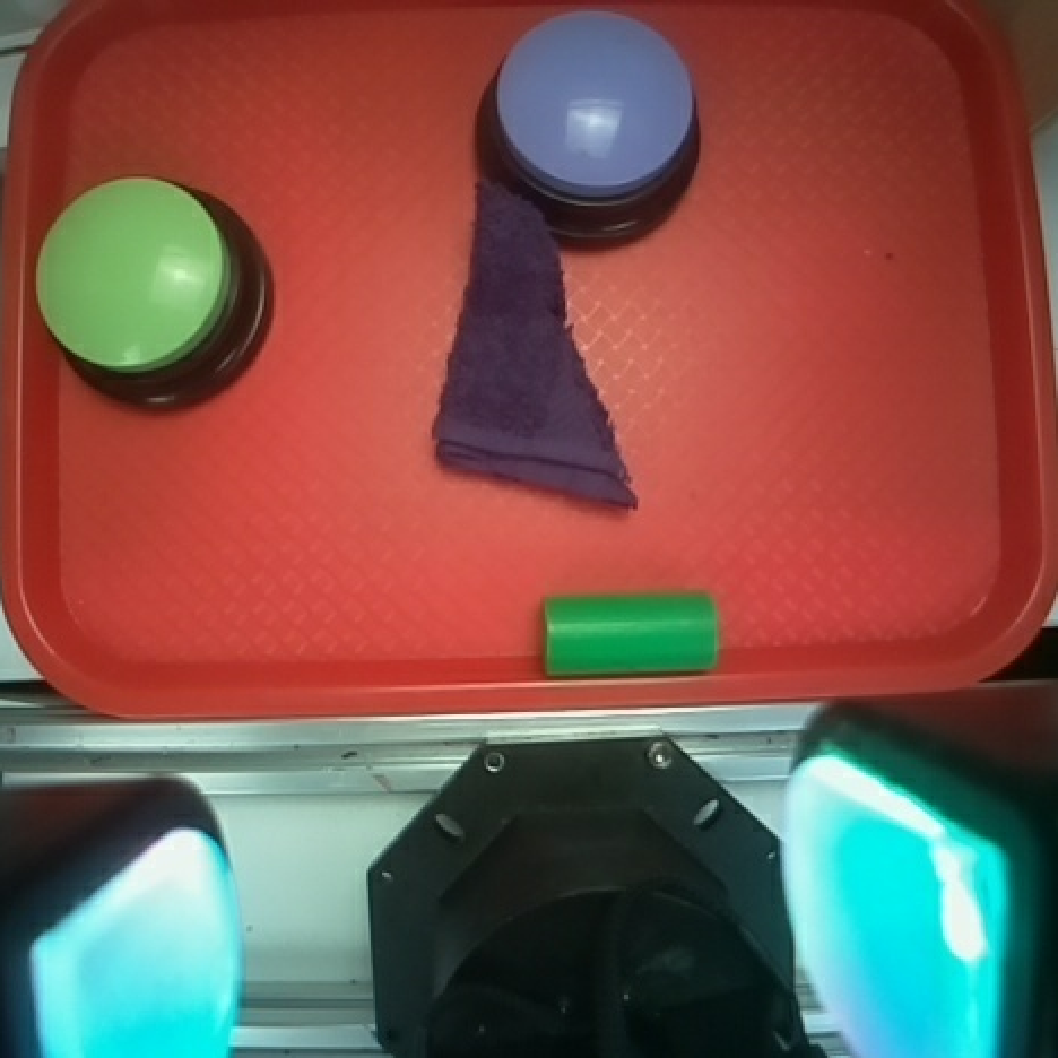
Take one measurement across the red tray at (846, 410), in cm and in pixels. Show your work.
True size ≈ 40.3 cm
Opposite edges: (1, 359), (1052, 359)
Size in the image = 1052 - 1 = 1051 px
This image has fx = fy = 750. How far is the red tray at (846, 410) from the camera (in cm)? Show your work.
Depth = focal length × true size / size in the image = 750 × 40.3 / 1051 = 28.8 cm
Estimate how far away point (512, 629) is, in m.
0.282
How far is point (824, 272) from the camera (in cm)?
28.9
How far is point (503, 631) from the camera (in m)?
0.282
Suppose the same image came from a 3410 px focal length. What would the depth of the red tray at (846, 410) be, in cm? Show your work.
Depth = focal length × true size / size in the image = 3410 × 40.3 / 1051 = 130.8 cm
